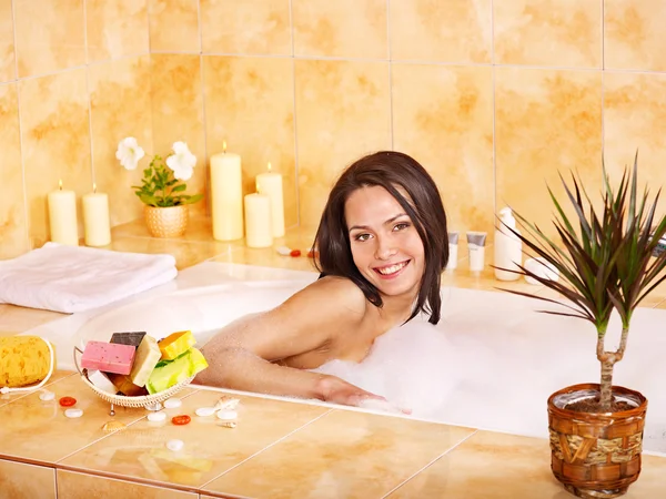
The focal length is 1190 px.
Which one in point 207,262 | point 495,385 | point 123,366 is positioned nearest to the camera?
point 123,366

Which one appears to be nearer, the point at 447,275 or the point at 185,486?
the point at 185,486

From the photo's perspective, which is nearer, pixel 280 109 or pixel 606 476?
pixel 606 476

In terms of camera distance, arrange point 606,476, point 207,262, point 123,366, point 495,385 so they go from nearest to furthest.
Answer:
point 606,476 → point 123,366 → point 495,385 → point 207,262

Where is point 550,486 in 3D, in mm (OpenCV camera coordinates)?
(318, 347, 1748)

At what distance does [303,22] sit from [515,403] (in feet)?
4.46

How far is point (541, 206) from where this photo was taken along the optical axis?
10.5 ft

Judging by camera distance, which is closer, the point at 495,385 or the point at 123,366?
the point at 123,366

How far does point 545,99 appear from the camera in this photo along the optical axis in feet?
10.3

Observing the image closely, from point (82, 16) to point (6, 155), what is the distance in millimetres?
499

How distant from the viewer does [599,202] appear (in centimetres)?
314

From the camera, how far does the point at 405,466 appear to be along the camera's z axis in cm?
184

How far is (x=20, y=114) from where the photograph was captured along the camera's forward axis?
3191 mm

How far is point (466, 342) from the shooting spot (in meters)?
2.80

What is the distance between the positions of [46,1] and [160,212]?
67cm

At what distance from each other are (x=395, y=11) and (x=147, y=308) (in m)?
1.08

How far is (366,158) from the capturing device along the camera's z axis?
8.43 feet

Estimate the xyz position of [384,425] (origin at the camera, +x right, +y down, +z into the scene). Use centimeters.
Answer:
(9, 29, 200)

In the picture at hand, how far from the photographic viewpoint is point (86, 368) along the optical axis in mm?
2092

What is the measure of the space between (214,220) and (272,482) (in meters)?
1.74

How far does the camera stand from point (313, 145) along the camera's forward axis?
3500mm

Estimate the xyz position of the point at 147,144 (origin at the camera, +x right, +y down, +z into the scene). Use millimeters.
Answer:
(-580, -327, 3729)

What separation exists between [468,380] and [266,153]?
1184 millimetres
